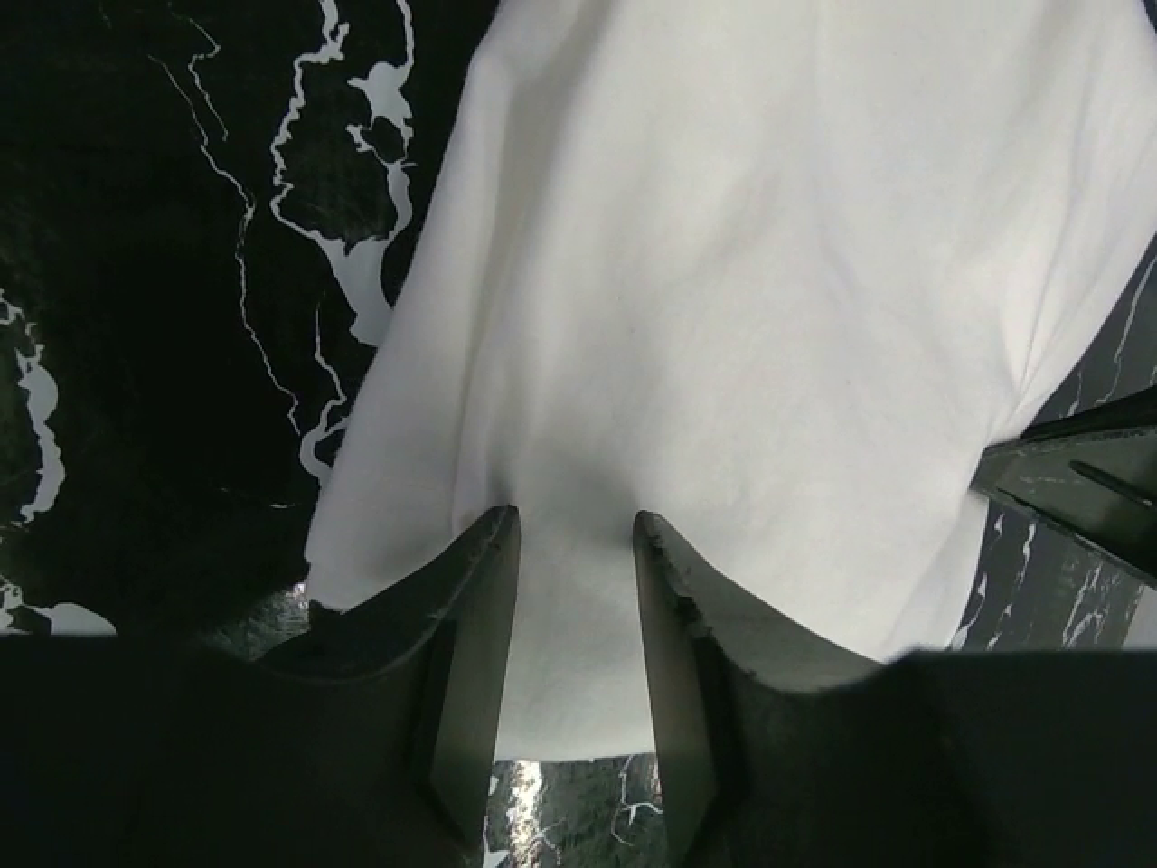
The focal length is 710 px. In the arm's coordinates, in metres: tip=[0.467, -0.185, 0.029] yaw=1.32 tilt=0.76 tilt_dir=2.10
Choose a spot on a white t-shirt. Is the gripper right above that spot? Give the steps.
White t-shirt: at (760, 270)
Where the gripper would land: (549, 515)
Error right in the image ≈ 0.058 m
Error up in the image ≈ 0.050 m
Image right, in the arm's axes = (cos(yaw), sin(yaw)) = (cos(1.32), sin(1.32)) = (0.248, 0.969)
Image up, in the arm's axes = (-sin(yaw), cos(yaw)) = (-0.969, 0.248)
Move = error right · image right + error up · image up = 0.058 · (0.248, 0.969) + 0.050 · (-0.969, 0.248) = (-0.034, 0.069) m
Target = tip + move = (0.467, -0.185) + (-0.034, 0.069) = (0.433, -0.116) m
Distance to move = √((-0.034)² + 0.069²) = 0.077 m
Lined up (within 0.02 m)? 0.077 ≥ 0.02, so no
